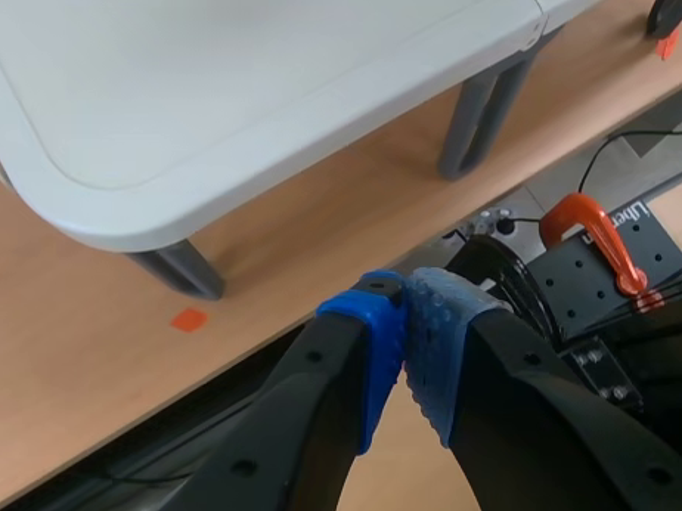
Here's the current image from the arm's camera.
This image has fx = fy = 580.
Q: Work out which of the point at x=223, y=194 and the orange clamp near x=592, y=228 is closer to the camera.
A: the point at x=223, y=194
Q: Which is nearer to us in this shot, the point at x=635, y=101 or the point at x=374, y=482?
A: the point at x=374, y=482
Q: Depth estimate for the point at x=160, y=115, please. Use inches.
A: roughly 11.2 inches
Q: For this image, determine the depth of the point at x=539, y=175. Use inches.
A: roughly 20.9 inches
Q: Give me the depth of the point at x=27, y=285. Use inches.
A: roughly 19.4 inches
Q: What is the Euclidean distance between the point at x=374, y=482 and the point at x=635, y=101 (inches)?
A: roughly 16.3 inches
